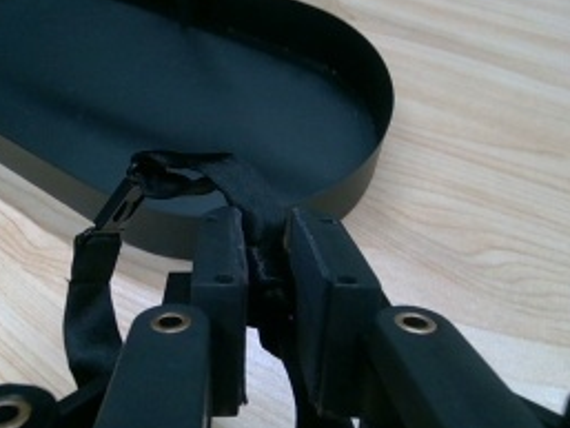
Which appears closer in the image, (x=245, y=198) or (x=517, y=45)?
(x=245, y=198)

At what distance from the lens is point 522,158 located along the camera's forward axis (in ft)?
0.788

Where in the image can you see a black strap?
[98,298]

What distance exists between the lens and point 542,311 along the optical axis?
0.189 metres

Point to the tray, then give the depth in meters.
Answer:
(89, 65), 0.265 meters

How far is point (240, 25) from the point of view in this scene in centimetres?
28.5

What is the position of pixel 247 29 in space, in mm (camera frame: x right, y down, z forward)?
(-23, -108, 285)

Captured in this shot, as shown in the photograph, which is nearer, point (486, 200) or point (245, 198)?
point (245, 198)

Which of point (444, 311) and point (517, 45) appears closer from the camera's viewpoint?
point (444, 311)

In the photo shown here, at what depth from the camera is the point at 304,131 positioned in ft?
0.791

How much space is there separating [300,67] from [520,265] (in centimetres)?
14.9

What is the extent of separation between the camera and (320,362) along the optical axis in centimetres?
8.0

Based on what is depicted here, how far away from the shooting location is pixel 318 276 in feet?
0.269

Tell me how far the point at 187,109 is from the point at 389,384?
0.676 feet

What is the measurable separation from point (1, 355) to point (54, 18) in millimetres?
226

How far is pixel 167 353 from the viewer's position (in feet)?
0.206

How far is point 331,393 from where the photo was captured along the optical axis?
0.264ft

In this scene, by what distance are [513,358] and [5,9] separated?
34.3 cm

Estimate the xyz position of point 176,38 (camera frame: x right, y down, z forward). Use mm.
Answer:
(-65, -105, 285)
